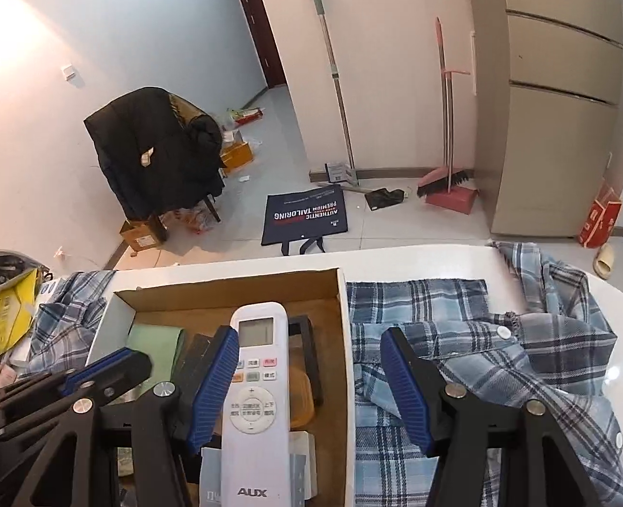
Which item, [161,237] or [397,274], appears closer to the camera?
[397,274]

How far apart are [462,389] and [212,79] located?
3304 millimetres

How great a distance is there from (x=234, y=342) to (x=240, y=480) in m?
0.09

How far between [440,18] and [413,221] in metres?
0.98

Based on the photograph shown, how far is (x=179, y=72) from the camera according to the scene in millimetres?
2108

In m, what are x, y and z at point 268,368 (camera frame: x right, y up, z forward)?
(-0.025, -0.068, 0.164)

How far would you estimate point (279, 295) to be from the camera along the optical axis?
0.810ft

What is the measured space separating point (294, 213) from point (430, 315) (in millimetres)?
1375

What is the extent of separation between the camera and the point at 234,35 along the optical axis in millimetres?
2835

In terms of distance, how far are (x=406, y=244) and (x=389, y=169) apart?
0.52 meters

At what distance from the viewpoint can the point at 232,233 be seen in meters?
1.58

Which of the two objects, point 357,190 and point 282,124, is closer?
point 357,190

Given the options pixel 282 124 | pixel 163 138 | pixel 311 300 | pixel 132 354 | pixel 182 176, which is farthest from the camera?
pixel 282 124

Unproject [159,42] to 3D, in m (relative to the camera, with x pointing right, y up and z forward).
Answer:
(-1.293, 1.815, 1.795)

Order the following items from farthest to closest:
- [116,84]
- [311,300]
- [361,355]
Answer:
[116,84] > [311,300] > [361,355]

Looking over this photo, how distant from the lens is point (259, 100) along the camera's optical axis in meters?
3.42

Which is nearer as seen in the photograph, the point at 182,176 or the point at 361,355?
the point at 361,355

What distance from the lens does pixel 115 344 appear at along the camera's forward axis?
0.801ft

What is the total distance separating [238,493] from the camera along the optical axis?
0.12 m

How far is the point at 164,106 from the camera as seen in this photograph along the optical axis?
1.08m

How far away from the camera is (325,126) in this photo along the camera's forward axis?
145.4cm

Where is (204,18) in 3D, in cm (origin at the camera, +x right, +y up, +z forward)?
(-113.7, 252.3, 225.6)

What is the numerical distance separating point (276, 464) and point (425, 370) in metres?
0.10
